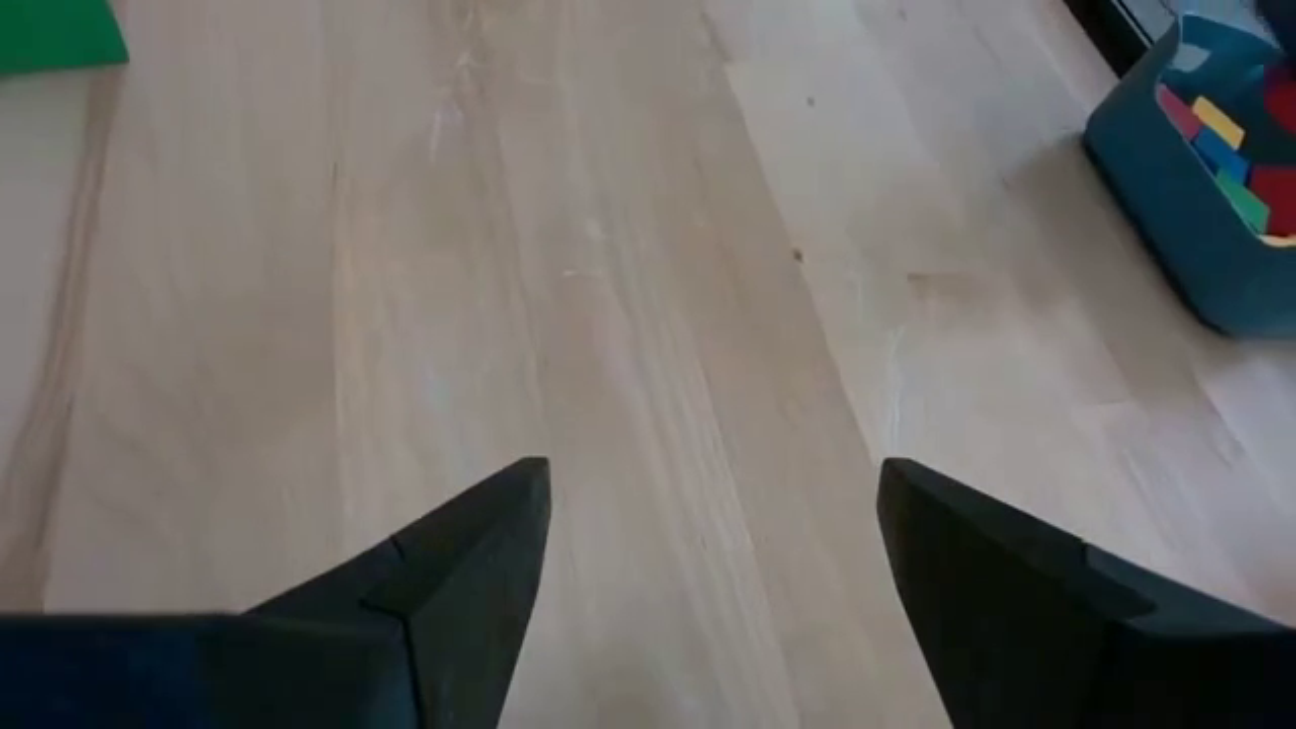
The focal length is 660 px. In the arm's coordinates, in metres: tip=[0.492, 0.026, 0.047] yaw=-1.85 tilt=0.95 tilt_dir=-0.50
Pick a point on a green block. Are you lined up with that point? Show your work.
Green block: at (61, 33)
Where the gripper would land if lowered straight down: (632, 561)
Offset right in the picture ≈ -0.144 m
Offset up in the picture ≈ 0.101 m
Picture right, in the arm's axes = (cos(yaw), sin(yaw)) = (cos(-1.85), sin(-1.85)) = (-0.276, -0.961)
Picture up, in the arm's axes = (-sin(yaw), cos(yaw)) = (0.961, -0.276)
Move = offset right × picture right + offset up × picture up = -0.144 × (-0.276, -0.961) + 0.101 × (0.961, -0.276) = (0.137, 0.111) m
Target = tip + move = (0.492, 0.026) + (0.137, 0.111) = (0.629, 0.137) m
Length of the move = √(0.137² + 0.111²) = 0.176 m
Lined up (within 0.02 m)? 0.176 ≥ 0.02, so no
